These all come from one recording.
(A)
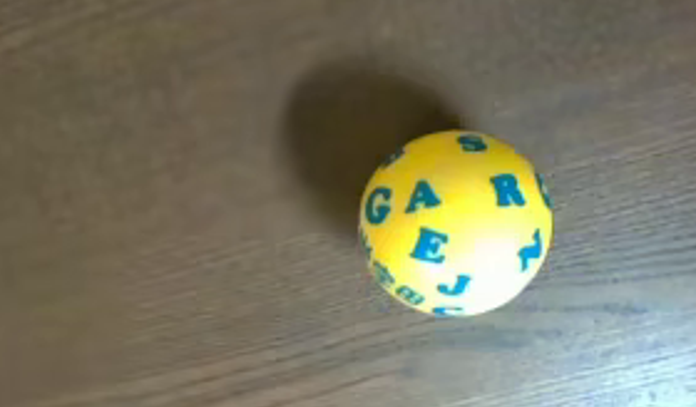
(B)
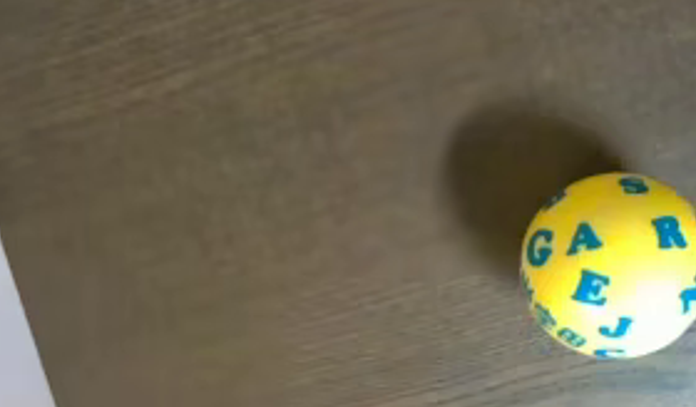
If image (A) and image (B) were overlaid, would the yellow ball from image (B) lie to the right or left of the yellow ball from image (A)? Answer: right
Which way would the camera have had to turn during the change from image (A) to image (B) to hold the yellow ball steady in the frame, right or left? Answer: right
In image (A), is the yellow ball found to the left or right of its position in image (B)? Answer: left
